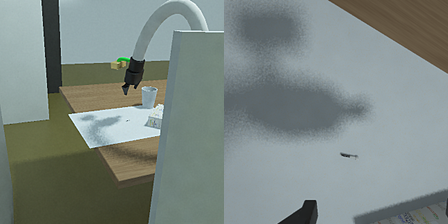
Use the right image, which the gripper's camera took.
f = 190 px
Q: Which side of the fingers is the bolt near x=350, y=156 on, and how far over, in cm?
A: Around 2.0 cm left.
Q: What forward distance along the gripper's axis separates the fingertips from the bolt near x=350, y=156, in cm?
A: Approximately 11.6 cm.
